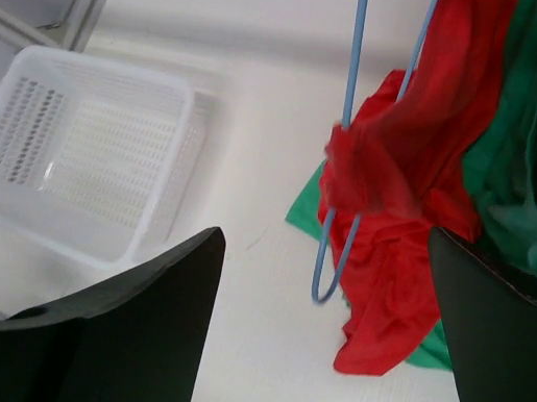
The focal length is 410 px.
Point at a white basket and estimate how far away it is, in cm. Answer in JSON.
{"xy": [98, 137], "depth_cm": 67.7}
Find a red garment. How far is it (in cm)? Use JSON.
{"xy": [392, 170], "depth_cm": 21.9}
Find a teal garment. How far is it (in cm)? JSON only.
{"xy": [515, 165], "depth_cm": 39.4}
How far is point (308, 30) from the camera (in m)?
0.623
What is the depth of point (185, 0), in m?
0.703
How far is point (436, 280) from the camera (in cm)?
14.7
